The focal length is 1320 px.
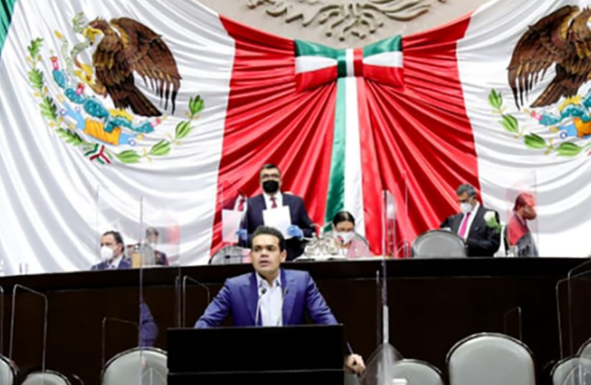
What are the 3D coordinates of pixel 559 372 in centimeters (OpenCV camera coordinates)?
(125, 85, 628)

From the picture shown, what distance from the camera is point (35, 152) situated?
33.9ft

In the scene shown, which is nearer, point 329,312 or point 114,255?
point 329,312

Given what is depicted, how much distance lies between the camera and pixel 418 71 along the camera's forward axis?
35.2 ft

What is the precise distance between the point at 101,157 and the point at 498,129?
3.17 metres

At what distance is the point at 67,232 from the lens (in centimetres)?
1024

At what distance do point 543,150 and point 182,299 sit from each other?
4.51 meters

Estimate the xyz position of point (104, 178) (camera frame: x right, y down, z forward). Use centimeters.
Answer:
(-151, -11, 1048)

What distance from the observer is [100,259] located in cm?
1005

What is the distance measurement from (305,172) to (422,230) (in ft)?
3.42

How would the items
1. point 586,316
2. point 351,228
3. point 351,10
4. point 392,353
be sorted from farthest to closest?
point 351,10, point 351,228, point 586,316, point 392,353

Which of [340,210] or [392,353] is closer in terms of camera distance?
[392,353]

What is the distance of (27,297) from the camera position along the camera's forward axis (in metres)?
7.97

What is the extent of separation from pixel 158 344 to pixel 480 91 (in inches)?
160

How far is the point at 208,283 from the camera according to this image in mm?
7724

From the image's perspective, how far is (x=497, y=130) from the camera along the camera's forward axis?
34.6ft

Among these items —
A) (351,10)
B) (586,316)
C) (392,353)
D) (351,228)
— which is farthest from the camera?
(351,10)

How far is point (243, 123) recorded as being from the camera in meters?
10.6

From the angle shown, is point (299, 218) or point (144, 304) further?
point (299, 218)

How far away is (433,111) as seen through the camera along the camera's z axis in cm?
1061

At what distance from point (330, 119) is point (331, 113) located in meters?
0.06

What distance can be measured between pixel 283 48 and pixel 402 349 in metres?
4.07

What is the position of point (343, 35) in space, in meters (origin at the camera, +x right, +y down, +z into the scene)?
(0.40, -1.30, 10.96)
